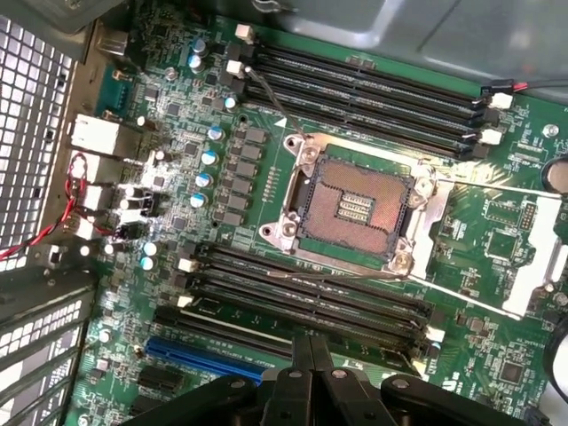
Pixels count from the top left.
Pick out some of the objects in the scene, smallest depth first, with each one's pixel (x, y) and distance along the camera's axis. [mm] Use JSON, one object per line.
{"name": "red and black wire", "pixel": [519, 86], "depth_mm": 192}
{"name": "red and black wire", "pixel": [74, 187], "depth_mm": 202}
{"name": "green computer motherboard", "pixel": [481, 237], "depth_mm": 210}

